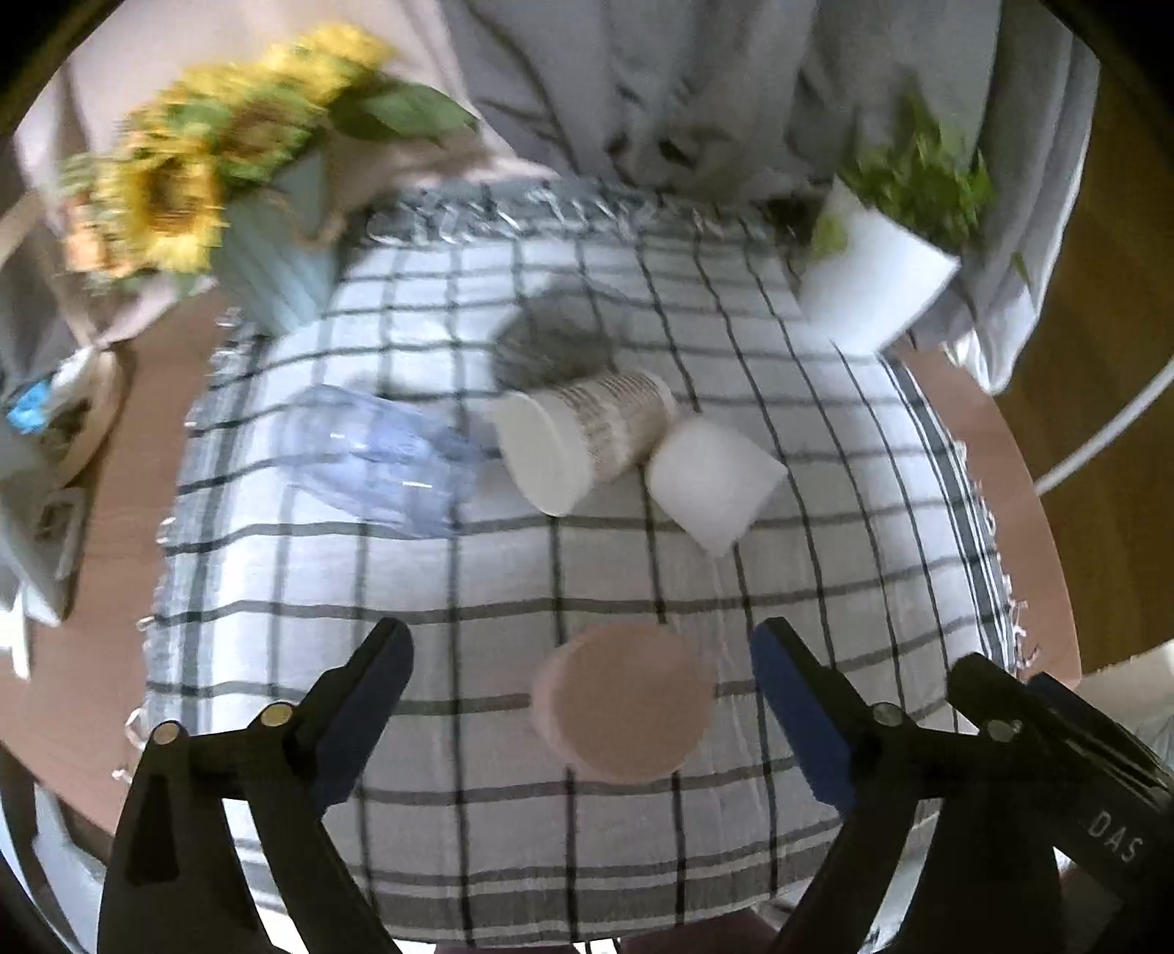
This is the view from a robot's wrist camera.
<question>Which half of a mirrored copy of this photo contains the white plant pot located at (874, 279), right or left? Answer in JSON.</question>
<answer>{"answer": "left"}</answer>
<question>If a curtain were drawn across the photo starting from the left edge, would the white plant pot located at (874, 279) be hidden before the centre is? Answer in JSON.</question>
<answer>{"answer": "no"}</answer>
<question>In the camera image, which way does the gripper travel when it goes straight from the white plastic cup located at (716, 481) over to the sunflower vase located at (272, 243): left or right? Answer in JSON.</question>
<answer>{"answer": "left"}</answer>
